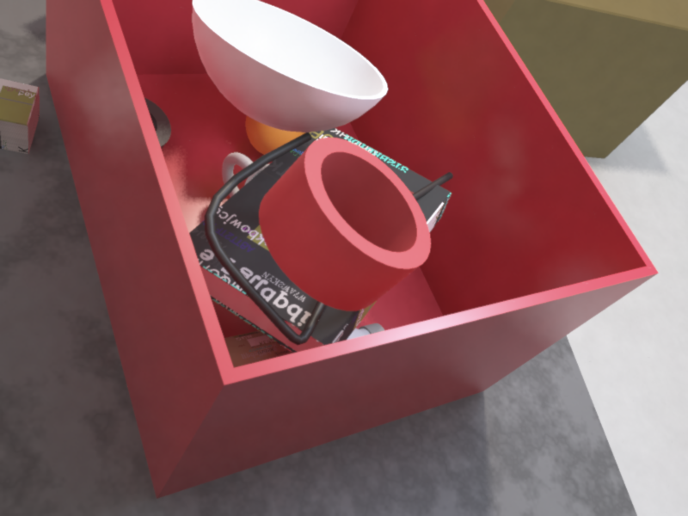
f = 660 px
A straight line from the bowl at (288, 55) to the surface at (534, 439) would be 15.6 inches long.
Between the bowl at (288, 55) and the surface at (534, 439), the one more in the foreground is the bowl at (288, 55).
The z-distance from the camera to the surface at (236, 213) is 18.5 inches.
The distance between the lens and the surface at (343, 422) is 18.6 inches.
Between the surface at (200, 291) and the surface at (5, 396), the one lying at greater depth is the surface at (5, 396).
